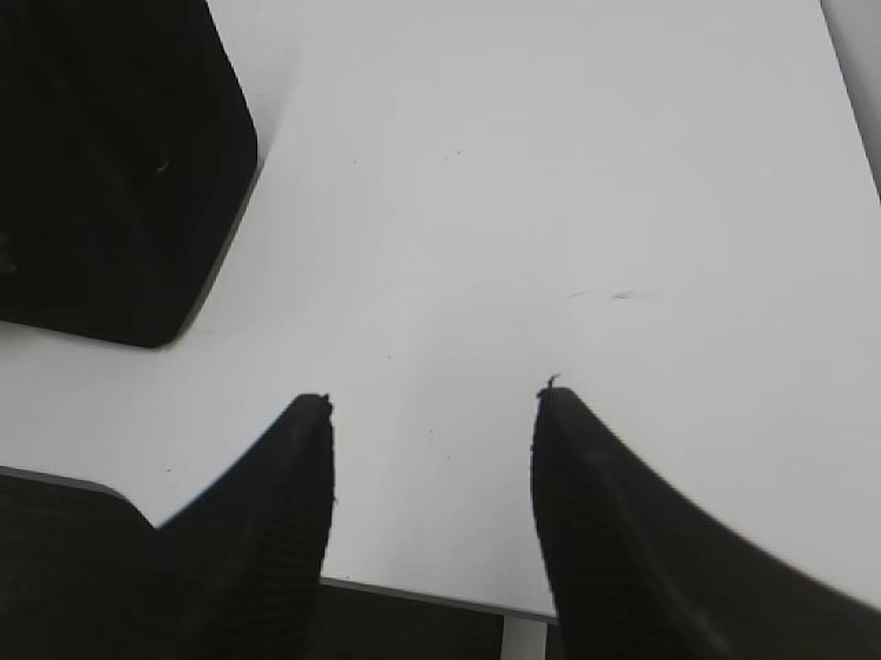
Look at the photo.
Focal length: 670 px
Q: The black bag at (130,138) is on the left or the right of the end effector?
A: The black bag at (130,138)? left.
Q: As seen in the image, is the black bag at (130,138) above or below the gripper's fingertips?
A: In the image, the black bag at (130,138) is above the gripper's fingertips.
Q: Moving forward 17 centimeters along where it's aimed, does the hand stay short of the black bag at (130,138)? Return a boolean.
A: true
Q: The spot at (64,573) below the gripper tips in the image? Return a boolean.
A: True.
